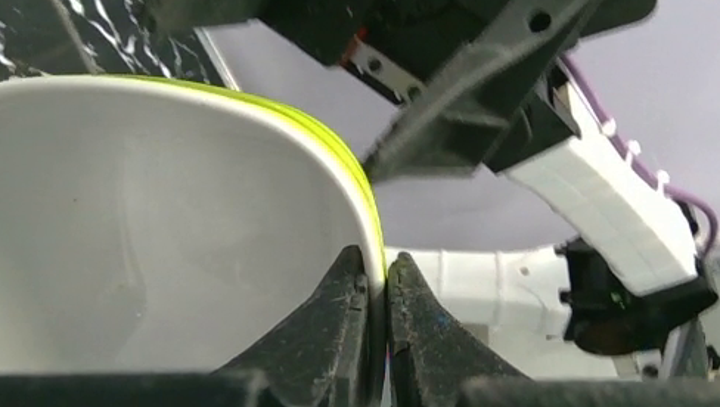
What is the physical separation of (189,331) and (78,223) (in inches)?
1.57

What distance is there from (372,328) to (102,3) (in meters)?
0.583

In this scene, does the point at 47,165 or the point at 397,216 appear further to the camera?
the point at 397,216

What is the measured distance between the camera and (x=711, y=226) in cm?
69.2

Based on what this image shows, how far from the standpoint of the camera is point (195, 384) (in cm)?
3.4

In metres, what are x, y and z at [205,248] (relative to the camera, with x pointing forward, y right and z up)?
(0.169, -0.040, -0.012)

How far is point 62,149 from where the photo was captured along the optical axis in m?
0.152

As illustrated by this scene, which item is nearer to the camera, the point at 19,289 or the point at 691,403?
the point at 691,403

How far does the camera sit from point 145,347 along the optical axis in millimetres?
177

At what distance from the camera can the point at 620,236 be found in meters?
0.448

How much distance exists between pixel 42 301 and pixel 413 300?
113 mm

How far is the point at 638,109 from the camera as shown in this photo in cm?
71.4

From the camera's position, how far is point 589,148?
15.19 inches

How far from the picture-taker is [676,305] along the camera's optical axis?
475mm

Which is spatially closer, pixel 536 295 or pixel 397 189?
pixel 536 295

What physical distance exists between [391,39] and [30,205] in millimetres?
160

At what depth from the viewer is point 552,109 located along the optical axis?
34.8 cm

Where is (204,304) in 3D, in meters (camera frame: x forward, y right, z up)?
(0.174, -0.041, -0.027)

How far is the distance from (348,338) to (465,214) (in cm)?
77.5

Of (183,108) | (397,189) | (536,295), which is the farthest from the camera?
(397,189)

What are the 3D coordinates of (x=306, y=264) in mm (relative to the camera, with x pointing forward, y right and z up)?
(159, -13, -15)

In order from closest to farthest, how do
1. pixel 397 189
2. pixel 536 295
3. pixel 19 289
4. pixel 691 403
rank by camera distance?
pixel 691 403 → pixel 19 289 → pixel 536 295 → pixel 397 189
